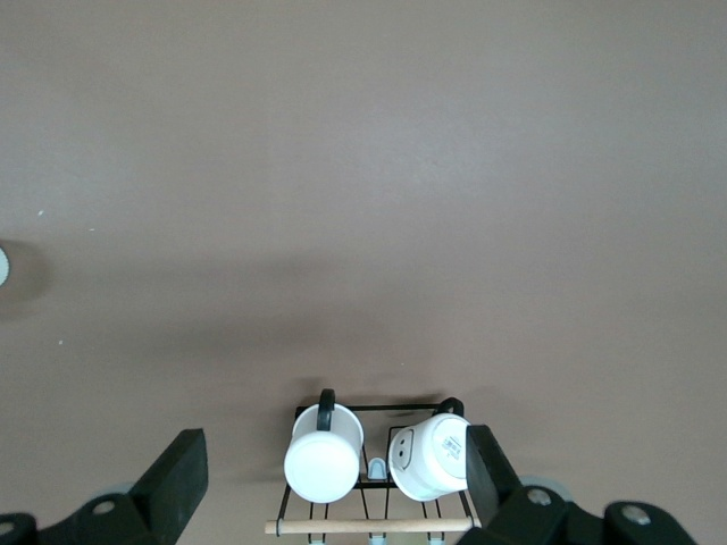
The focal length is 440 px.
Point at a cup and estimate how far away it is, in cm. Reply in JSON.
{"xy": [322, 464], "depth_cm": 49.5}
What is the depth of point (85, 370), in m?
0.641
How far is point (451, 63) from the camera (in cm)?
56.8
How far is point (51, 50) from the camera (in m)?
0.562
